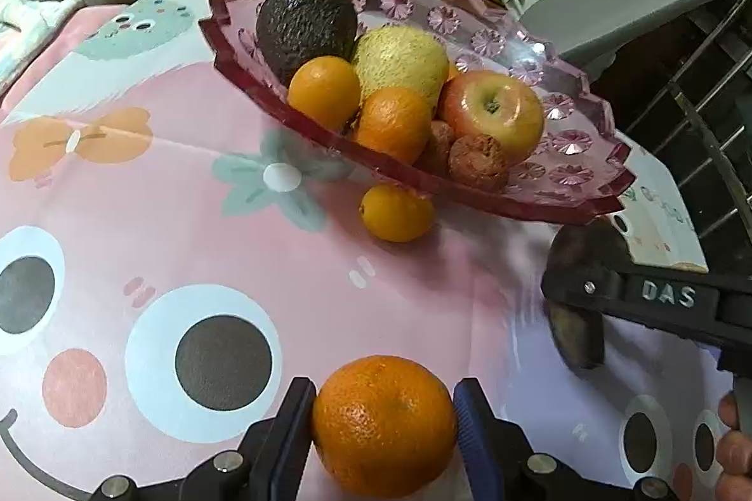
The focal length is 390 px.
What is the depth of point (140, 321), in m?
0.147
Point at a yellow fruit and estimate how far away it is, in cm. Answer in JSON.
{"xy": [393, 214], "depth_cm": 18.4}
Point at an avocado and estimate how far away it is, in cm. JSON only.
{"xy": [309, 19], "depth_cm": 15.8}
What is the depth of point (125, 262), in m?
0.155
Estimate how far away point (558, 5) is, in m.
0.576
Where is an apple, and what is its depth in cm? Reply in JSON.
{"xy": [481, 102], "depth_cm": 19.6}
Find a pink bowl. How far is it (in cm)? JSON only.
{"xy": [573, 179], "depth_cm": 21.0}
